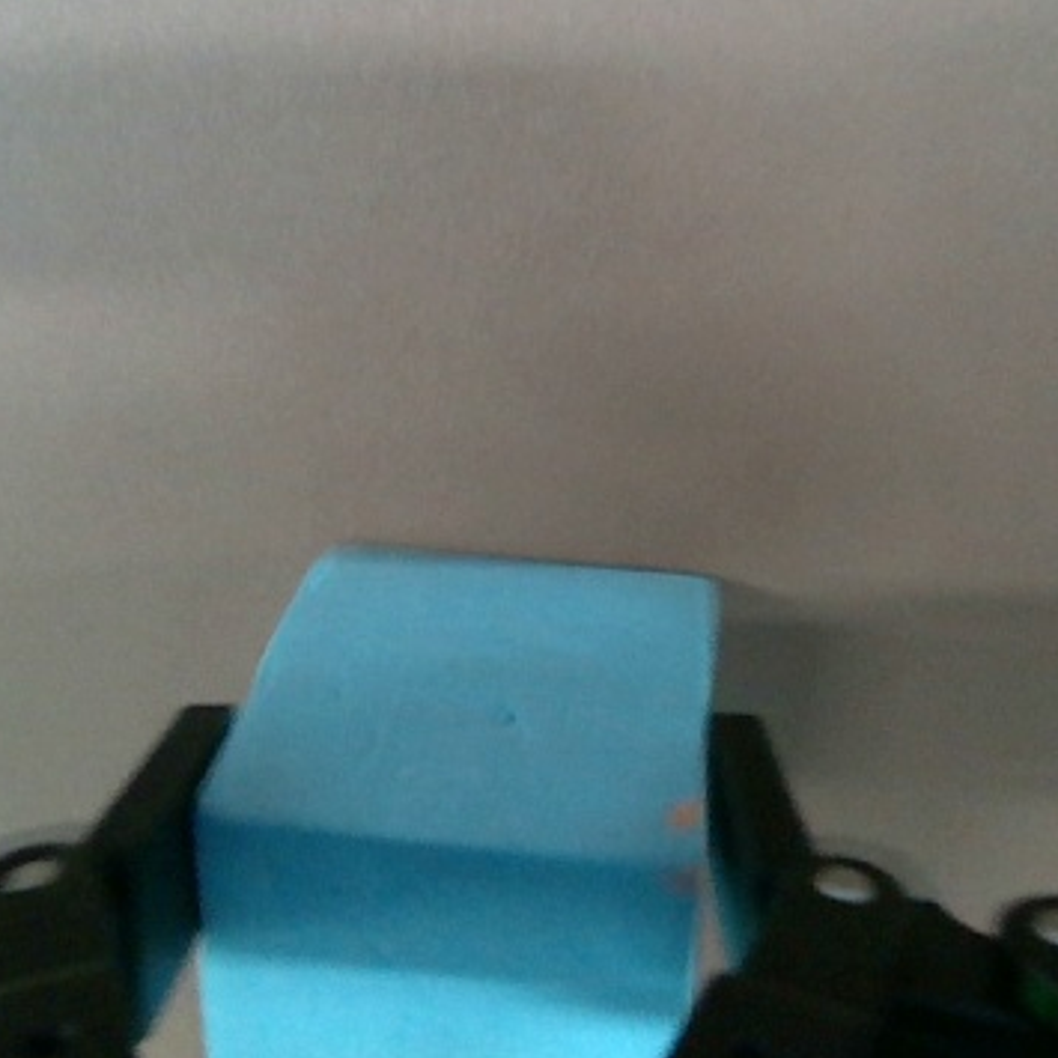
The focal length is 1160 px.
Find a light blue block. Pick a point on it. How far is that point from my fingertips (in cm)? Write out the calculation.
Where the fingertips would meet: at (470, 798), depth ≈ 16.4 cm
Light blue block: at (451, 827), depth ≈ 12.4 cm
Forward = object depth - fingertip depth = 12.4 - 16.4 = -4.0 cm
Right of the fingertips ≈ 0.0 cm
Down from the fingertips ≈ -1.2 cm
Total distance = √(forward² + right² + down²) = √((-4.0)² + 0.0² + (-1.2)²) = 4.2 cm
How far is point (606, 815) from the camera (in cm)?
12.6
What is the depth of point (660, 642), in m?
0.156
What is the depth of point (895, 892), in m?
0.112
